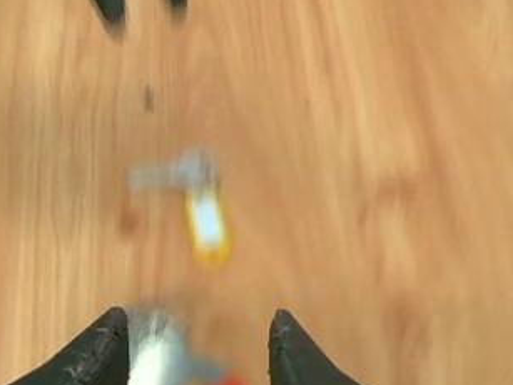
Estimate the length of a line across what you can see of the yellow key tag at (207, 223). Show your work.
True span ~ 4.6 cm
Endpoints: (200, 189), (215, 263)
Span in pixels = sqrt((215 - 200)**2 + (263 - 189)**2) = 76 px
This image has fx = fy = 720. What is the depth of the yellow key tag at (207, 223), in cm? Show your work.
Distance from the camera = focal length * true span / span in pixels = 720 * 4.6 / 76 = 43.6 cm
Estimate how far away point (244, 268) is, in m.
0.412
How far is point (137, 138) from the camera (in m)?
0.441
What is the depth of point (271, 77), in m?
0.474
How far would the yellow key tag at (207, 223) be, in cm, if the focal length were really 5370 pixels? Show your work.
Distance from the camera = focal length * true span / span in pixels = 5370 * 4.6 / 76 = 325.0 cm
